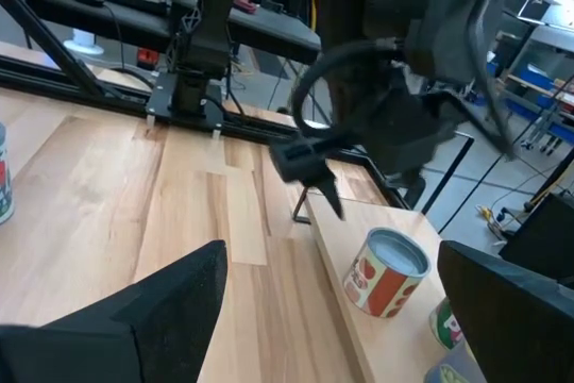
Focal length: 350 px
Give me the width of the can at (389, 267), please. 58mm.
